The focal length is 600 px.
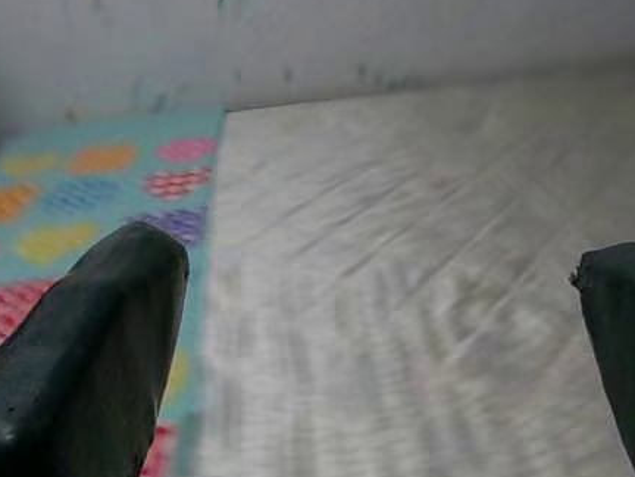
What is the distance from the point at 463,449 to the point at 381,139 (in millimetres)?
787

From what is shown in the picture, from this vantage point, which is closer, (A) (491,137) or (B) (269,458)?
(B) (269,458)

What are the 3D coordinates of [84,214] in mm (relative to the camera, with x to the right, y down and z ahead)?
(-400, -41, 1042)

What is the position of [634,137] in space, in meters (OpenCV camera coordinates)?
(0.604, -0.191, 1.122)

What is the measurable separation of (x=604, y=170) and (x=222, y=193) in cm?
66.4

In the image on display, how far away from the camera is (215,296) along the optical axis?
0.81 meters

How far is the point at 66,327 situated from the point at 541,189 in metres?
0.99

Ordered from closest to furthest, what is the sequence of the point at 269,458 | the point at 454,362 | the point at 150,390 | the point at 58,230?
the point at 150,390 → the point at 269,458 → the point at 454,362 → the point at 58,230

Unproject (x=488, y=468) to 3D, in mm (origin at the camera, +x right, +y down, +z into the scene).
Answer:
(152, 205, 528)

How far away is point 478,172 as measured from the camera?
1.04 metres

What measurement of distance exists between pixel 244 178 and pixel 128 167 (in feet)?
0.84

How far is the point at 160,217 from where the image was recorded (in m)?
1.01

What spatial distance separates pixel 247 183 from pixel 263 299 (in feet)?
1.20

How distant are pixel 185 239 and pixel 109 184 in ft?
0.96

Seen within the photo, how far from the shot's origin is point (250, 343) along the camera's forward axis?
2.339 ft

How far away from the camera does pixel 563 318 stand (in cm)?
69.0

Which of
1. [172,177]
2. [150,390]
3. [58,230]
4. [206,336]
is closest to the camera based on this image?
[150,390]

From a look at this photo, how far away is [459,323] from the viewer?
70.3 cm

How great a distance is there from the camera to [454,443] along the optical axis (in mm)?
556

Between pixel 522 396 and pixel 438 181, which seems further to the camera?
pixel 438 181

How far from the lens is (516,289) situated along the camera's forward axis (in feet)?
2.45

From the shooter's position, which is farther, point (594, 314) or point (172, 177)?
point (172, 177)

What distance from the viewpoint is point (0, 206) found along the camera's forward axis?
1095 mm
